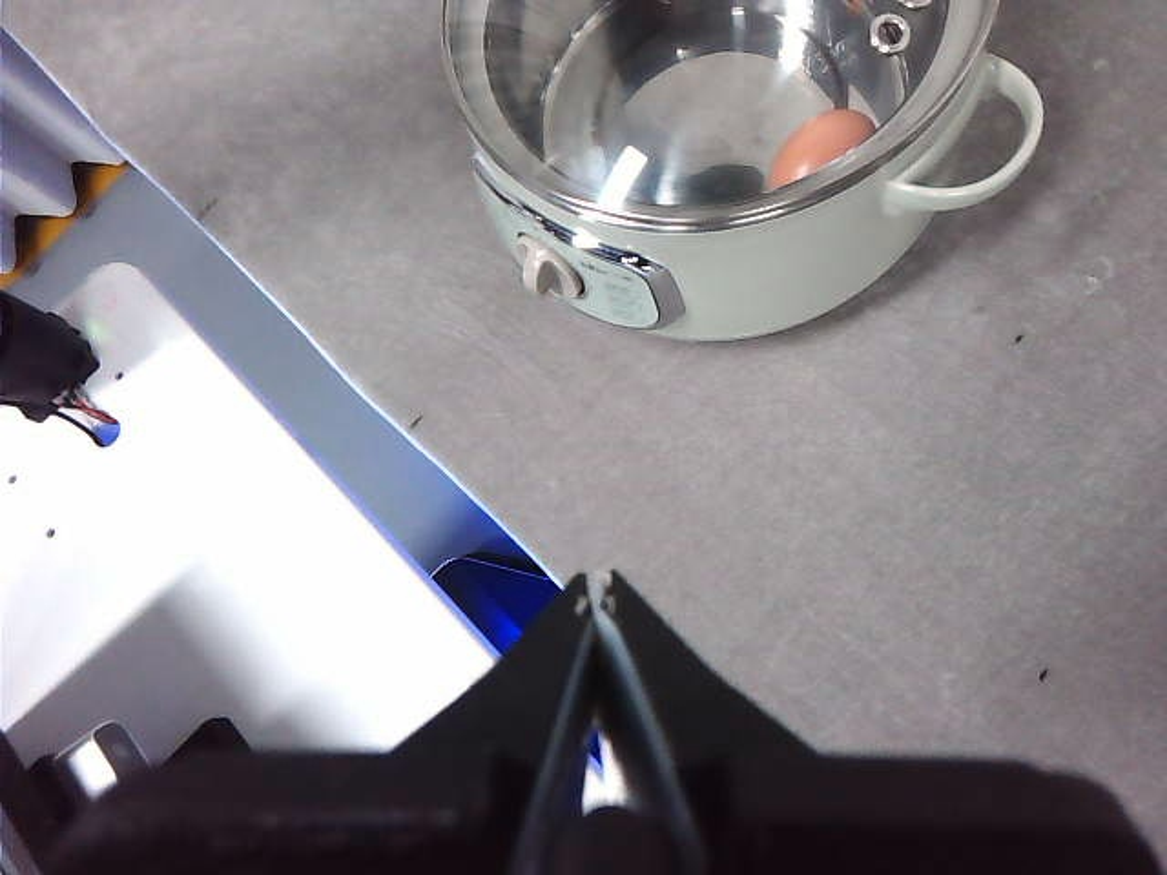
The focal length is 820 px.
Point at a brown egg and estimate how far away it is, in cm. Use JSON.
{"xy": [832, 132], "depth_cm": 38.4}
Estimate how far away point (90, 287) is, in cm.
53.3
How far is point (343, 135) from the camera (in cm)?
53.6
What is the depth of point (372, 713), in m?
0.422
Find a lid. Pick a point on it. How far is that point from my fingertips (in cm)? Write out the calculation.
Where the fingertips would meet: at (597, 593), depth ≈ 13.4 cm
Lid: at (653, 113), depth ≈ 46.4 cm
Forward = object depth - fingertip depth = 46.4 - 13.4 = 33.0 cm
Right of the fingertips ≈ 3.1 cm
Down from the fingertips ≈ -20.7 cm
Distance = sqrt(forward^2 + right^2 + down^2) = sqrt(33.0^2 + 3.1^2 + (-20.7)^2) = 39.1 cm
